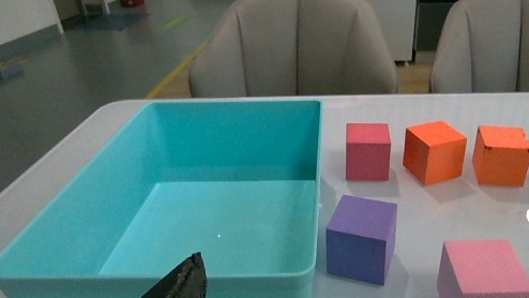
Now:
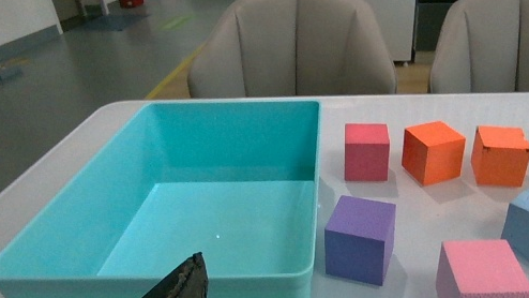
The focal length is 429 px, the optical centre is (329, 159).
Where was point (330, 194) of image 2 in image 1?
[331, 194]
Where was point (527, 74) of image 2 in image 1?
[528, 74]
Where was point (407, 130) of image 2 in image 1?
[408, 129]
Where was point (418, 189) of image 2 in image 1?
[419, 188]
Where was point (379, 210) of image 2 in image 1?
[381, 210]
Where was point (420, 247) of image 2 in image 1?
[421, 246]
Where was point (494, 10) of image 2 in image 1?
[495, 10]
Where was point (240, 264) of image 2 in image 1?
[241, 263]
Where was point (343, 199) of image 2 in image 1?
[344, 199]
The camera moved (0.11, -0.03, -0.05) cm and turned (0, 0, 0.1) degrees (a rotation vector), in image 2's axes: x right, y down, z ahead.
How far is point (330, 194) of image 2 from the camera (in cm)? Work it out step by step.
In image 1: (331, 194)
Lens distortion: small
Corrected for the turn = (331, 194) rotated by (0, 0, -0.1) degrees = (331, 194)
Parallax in x = 331 − 330 = 1 px, too small to triangulate
Depth ≈ 56.3 cm
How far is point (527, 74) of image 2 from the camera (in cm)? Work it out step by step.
In image 1: (528, 74)
Lens distortion: small
Corrected for the turn = (528, 74) rotated by (0, 0, -0.1) degrees = (528, 74)
Parallax in x = 528 − 527 = 1 px, too small to triangulate
Depth ≈ 104.4 cm
